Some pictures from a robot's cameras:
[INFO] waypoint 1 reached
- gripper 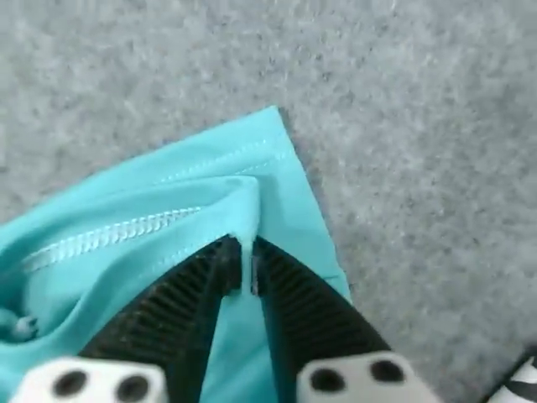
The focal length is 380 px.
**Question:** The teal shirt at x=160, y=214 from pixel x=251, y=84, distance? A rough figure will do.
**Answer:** about 5 cm

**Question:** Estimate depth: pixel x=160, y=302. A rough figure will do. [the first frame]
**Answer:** about 10 cm

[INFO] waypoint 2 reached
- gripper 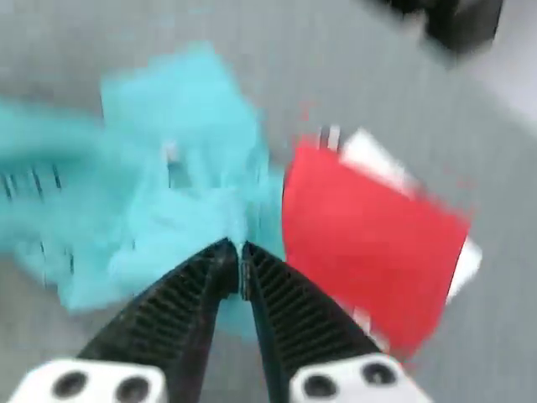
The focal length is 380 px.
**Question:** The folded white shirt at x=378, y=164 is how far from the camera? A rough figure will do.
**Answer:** about 39 cm

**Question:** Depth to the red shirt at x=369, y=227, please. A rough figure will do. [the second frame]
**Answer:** about 31 cm

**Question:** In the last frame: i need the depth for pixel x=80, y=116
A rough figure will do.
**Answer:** about 32 cm

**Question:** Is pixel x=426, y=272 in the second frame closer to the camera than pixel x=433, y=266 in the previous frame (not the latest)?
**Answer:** no

